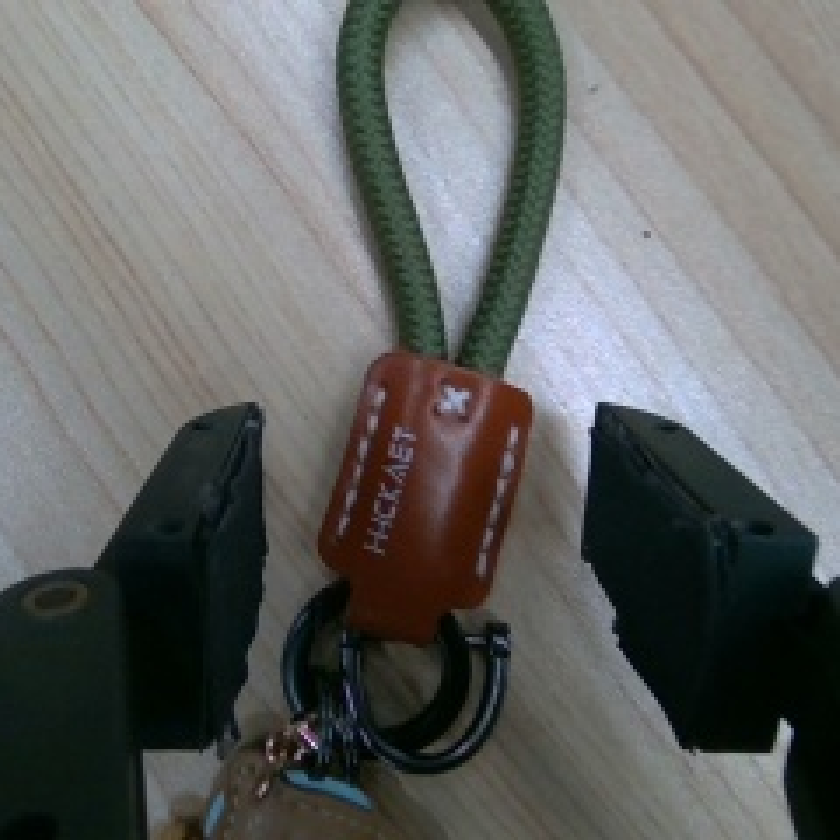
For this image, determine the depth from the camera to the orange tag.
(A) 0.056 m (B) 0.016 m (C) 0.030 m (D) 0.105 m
(D)

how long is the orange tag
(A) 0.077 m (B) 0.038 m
(B)

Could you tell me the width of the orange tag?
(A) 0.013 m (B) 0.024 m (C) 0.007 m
(B)

